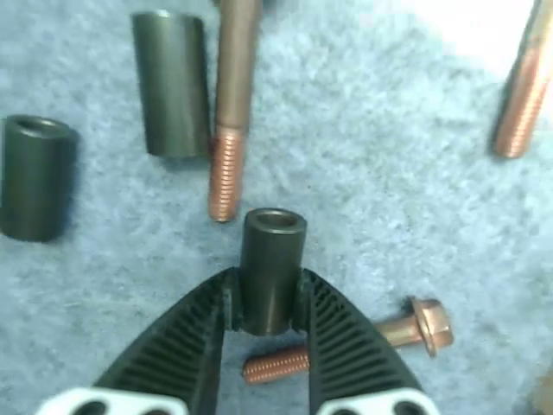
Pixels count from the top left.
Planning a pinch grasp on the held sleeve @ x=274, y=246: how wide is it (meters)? 0.017 m
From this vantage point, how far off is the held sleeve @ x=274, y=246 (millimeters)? 104 mm
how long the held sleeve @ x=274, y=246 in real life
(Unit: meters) 0.037 m
